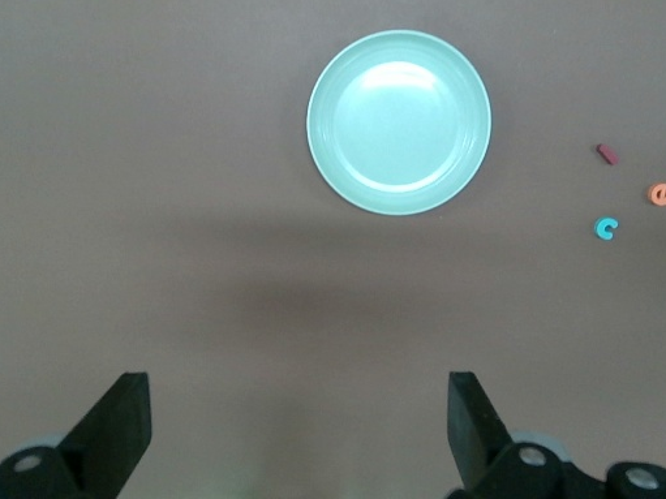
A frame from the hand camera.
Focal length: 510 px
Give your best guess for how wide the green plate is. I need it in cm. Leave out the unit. 19.8
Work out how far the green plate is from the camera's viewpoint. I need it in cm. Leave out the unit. 56.0
